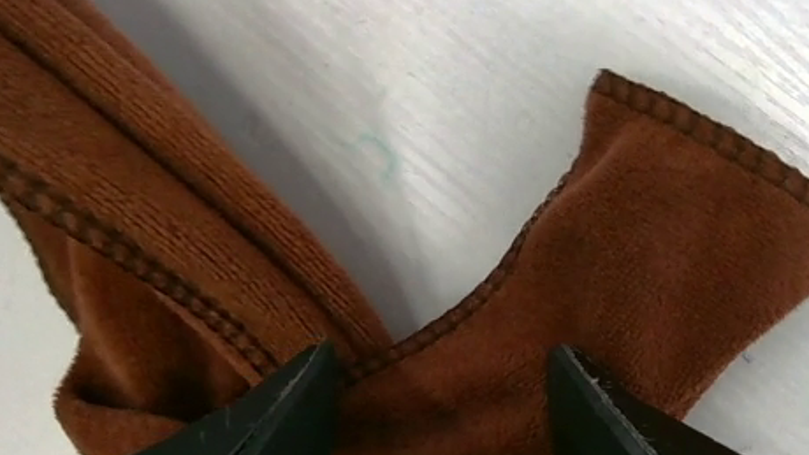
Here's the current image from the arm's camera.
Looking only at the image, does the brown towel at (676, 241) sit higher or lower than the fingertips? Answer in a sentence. The brown towel at (676, 241) is higher in the image.
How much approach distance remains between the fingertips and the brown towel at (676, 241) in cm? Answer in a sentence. Ignoring sideways offset, the brown towel is ahead of the fingertips along the tool axis by 1.6 centimetres.
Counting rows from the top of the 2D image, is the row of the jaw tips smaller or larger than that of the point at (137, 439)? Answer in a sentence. The row number is smaller for the jaw tips.
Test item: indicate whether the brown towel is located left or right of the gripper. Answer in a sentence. Relative to my fingers, the brown towel is on my right.
